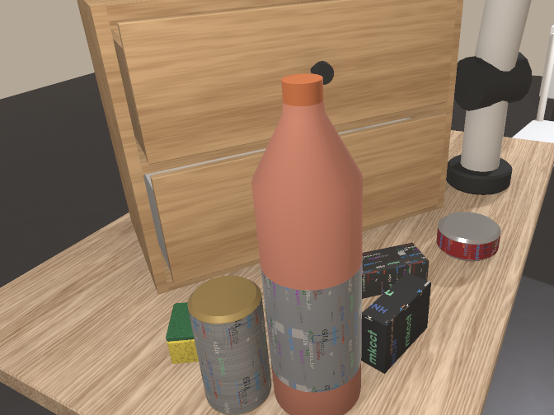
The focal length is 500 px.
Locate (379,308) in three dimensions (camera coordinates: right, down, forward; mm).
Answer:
(104, 102, 499)

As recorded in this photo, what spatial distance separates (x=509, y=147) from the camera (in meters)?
1.000

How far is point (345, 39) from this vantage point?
1.962ft

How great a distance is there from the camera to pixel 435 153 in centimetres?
73.2

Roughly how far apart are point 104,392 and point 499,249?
533mm

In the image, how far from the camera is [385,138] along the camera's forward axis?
2.244 feet

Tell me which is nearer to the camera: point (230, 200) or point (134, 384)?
point (134, 384)

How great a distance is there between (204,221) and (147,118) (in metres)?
0.149

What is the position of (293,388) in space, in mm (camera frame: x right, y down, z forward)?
(16, 164, 452)

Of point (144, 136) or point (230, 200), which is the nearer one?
point (144, 136)

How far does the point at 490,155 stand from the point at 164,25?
1.866 feet

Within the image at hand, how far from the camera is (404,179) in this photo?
0.729 meters

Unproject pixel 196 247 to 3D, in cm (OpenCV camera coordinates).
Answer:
(-10.1, 5.1, 63.8)

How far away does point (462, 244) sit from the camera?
65.5 centimetres

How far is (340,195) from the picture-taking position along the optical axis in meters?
0.359

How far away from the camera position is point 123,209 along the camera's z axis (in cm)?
264.1

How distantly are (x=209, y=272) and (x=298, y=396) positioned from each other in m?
0.250

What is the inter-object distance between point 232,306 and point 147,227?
223 millimetres

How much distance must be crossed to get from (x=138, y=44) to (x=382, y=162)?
0.360 meters

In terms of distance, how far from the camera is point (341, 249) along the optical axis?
1.249 feet
